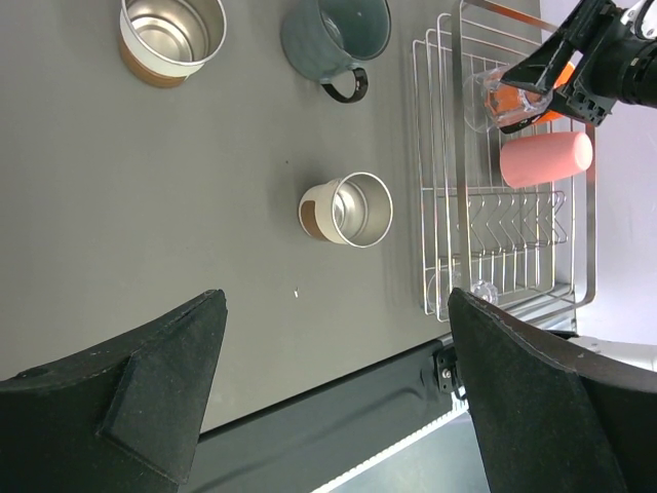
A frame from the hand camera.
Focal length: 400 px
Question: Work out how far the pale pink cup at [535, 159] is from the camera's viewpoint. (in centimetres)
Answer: about 57.3 cm

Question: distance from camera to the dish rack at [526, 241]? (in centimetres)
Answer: about 71.1 cm

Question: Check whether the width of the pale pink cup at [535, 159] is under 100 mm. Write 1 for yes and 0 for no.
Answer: 1

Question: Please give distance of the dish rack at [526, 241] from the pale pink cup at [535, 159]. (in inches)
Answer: about 7.4 in

